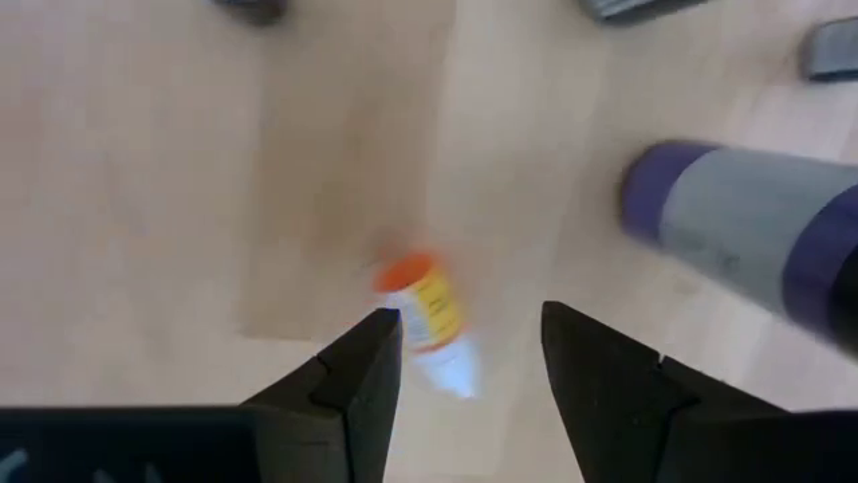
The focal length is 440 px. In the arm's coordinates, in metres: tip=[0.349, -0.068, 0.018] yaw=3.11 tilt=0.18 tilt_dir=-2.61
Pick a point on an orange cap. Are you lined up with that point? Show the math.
Orange cap: at (406, 271)
Spot straight below the gripper: (458, 291)
Offset right in the picture ≈ -0.015 m
Offset up in the picture ≈ 0.008 m
Picture right, in the arm's axes = (cos(yaw), sin(yaw)) = (cos(3.11), sin(3.11)) = (-1.000, 0.032)
Picture up, in the arm's axes = (-sin(yaw), cos(yaw)) = (-0.032, -1.000)
Move = offset right × picture right + offset up × picture up = -0.015 × (-1.000, 0.032) + 0.008 × (-0.032, -1.000) = (0.015, -0.008) m
Target = tip + move = (0.349, -0.068) + (0.015, -0.008) = (0.364, -0.076) m
Length of the move = √(0.015² + (-0.008)²) = 0.017 m
Lined up (within 0.02 m)? 0.017 < 0.02, so yes
